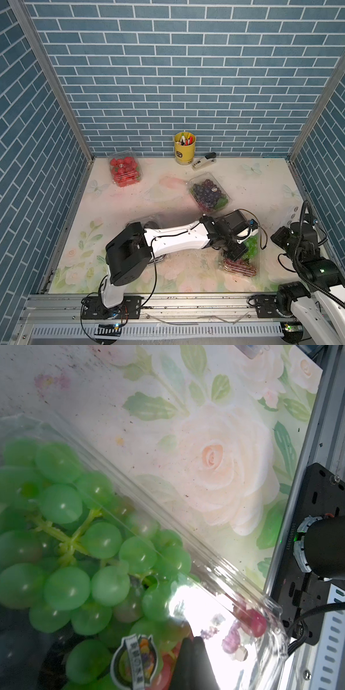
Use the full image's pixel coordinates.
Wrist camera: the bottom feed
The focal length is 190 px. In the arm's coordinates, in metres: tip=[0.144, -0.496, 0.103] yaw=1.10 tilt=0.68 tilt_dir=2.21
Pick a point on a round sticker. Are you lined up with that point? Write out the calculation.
Round sticker: at (136, 658)
Spot straight below the gripper: (161, 601)
Gap right in the picture ≈ -0.027 m
Gap up in the picture ≈ -0.007 m
Picture right, in the arm's axes = (cos(yaw), sin(yaw)) = (cos(1.10), sin(1.10)) = (0.454, 0.891)
Picture up, in the arm's axes = (-sin(yaw), cos(yaw)) = (-0.891, 0.454)
Move = gap right × picture right + gap up × picture up = -0.027 × (0.454, 0.891) + (-0.007) × (-0.891, 0.454) = (-0.006, -0.027) m
Goal = tip + move = (0.144, -0.496) + (-0.006, -0.027) = (0.138, -0.523) m
Length of the move = √((-0.006)² + (-0.027)²) = 0.028 m
Lined up (within 0.02 m)? 0.028 ≥ 0.02, so no
